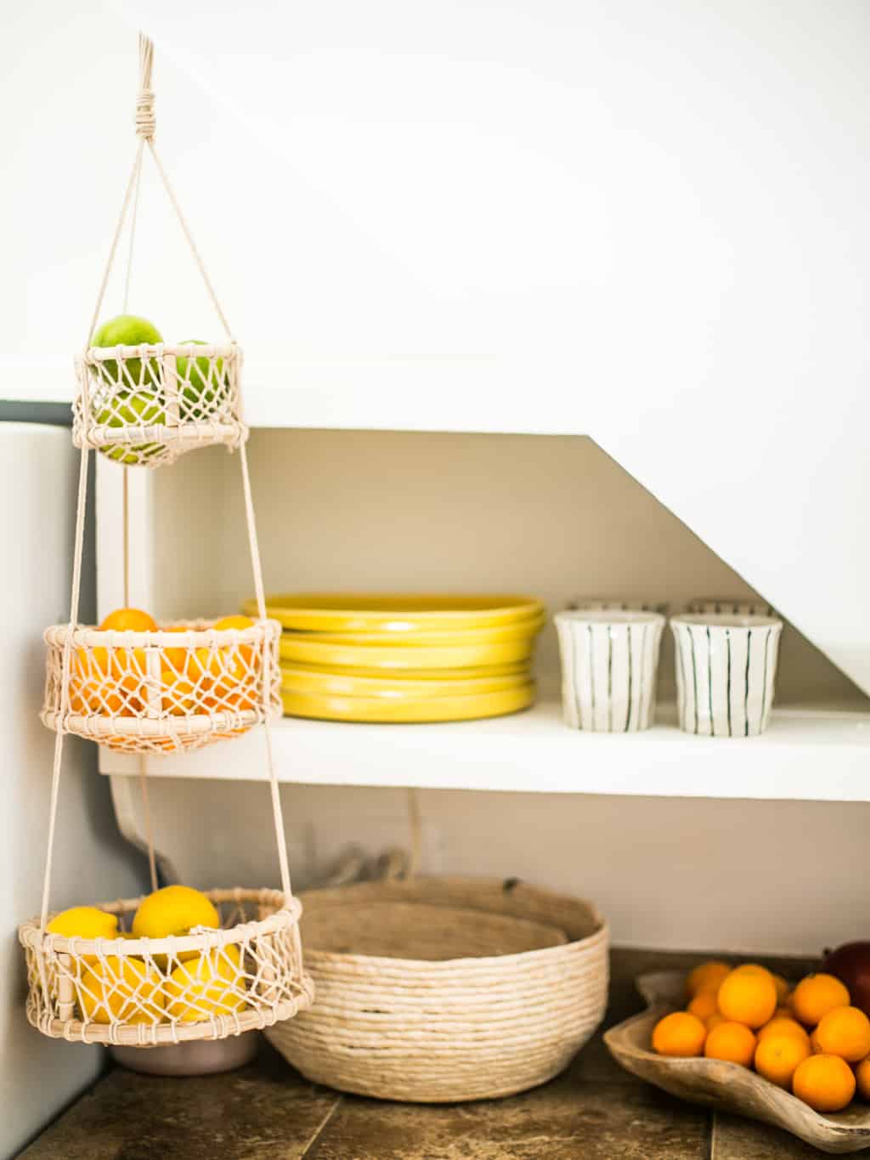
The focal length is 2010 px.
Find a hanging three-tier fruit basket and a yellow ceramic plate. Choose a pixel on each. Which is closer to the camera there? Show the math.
Hanging three-tier fruit basket: at (165, 704), depth ≈ 164.7 cm
Yellow ceramic plate: at (394, 612), depth ≈ 193.0 cm
Compare the depths: 164.7 < 193.0
Closer to the camera: hanging three-tier fruit basket
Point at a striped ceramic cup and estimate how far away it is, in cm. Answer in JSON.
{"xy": [725, 672], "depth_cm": 176.9}
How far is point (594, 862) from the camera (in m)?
2.09
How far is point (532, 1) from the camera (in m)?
1.89
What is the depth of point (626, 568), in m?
2.05
